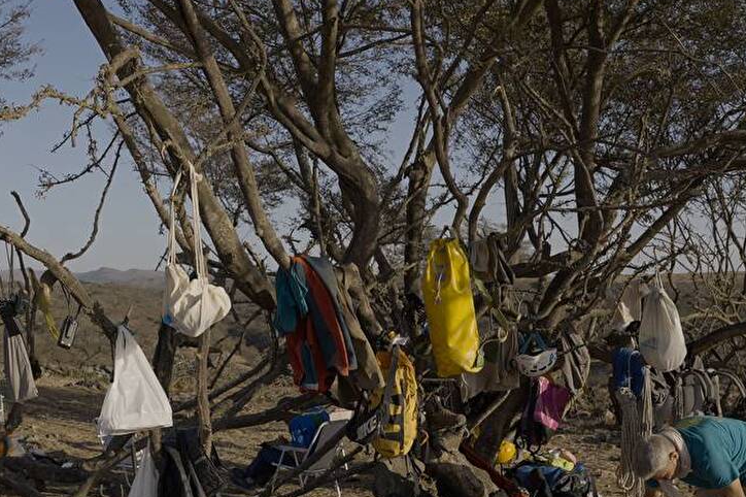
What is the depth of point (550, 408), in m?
5.285
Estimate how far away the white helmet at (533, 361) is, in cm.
465.2
